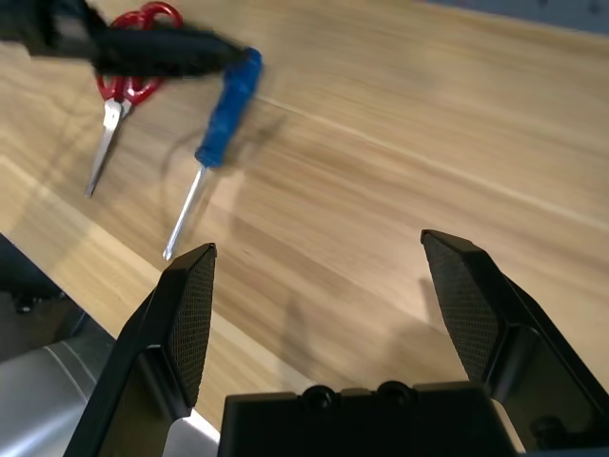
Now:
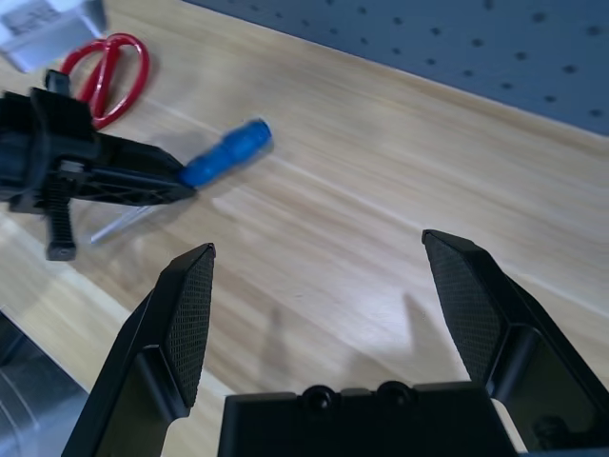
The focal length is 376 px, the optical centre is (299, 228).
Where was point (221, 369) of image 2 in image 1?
[268, 340]
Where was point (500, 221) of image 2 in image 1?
[584, 170]
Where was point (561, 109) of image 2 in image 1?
out of view
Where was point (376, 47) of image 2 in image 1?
out of view
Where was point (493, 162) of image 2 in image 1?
[573, 102]
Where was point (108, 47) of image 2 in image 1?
[141, 17]
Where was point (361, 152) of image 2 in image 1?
[413, 104]
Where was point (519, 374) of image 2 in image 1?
on the gripper
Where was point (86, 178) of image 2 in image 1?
moved
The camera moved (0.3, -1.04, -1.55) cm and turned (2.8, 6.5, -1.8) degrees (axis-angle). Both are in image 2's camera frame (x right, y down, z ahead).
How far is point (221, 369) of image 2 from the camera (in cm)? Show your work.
Same point in image 1: (268, 340)
Lens distortion: small
With the camera's turn undone = (268, 340) rotated by (-2.8, -6.5, 1.8) degrees = (220, 361)
Shift in y = 361 - 369 = -8 px, too small to triangulate
Depth ≈ 21.4 cm
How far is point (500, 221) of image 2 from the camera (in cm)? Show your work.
Same point in image 1: (584, 170)
Lens distortion: small
With the camera's turn undone = (584, 170) rotated by (-2.8, -6.5, 1.8) degrees = (522, 200)
Shift in x = 522 - 500 = 22 px
Pixels from centre = 522 - 299 = 223 px
Depth = (focal length * move right - pixels from centre * move ahead) / shift = (376 * 0.3 - 223 * (-1.55)) / 22 = (112.8 - (-345.65)) / 22 = 458.45 / 22 = 20.8 cm
